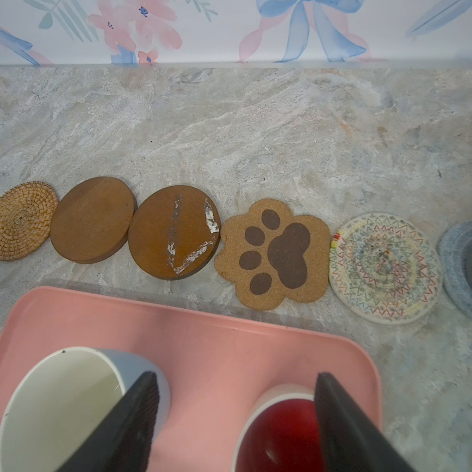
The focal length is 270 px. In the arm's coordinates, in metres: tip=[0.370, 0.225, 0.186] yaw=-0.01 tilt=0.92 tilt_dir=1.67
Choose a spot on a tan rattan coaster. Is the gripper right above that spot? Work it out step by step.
Tan rattan coaster: at (18, 218)
Spot straight below the gripper: (264, 379)
Error right in the image ~ -0.323 m
Error up in the image ~ 0.175 m
Image right, in the arm's axes = (cos(yaw), sin(yaw)) = (cos(-0.01), sin(-0.01)) = (1.000, -0.010)
Image up, in the arm's axes = (-sin(yaw), cos(yaw)) = (0.010, 1.000)
Move = error right * image right + error up * image up = -0.323 * (1.000, -0.010) + 0.175 * (0.010, 1.000) = (-0.321, 0.178) m
Goal = tip + move = (0.370, 0.225) + (-0.321, 0.178) = (0.049, 0.403) m
Distance to move = sqrt((-0.321)**2 + 0.178**2) = 0.367 m
Lined up (within 0.02 m)? 0.367 >= 0.02, so no
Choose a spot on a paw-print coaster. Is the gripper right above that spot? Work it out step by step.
Paw-print coaster: at (272, 259)
Spot straight below the gripper: (264, 379)
Error right in the image ~ 0.012 m
Error up in the image ~ 0.110 m
Image right, in the arm's axes = (cos(yaw), sin(yaw)) = (cos(-0.01), sin(-0.01)) = (1.000, -0.010)
Image up, in the arm's axes = (-sin(yaw), cos(yaw)) = (0.010, 1.000)
Move = error right * image right + error up * image up = 0.012 * (1.000, -0.010) + 0.110 * (0.010, 1.000) = (0.013, 0.110) m
Goal = tip + move = (0.370, 0.225) + (0.013, 0.110) = (0.383, 0.335) m
Distance to move = sqrt(0.013**2 + 0.110**2) = 0.111 m
Lined up (within 0.02 m)? 0.111 >= 0.02, so no
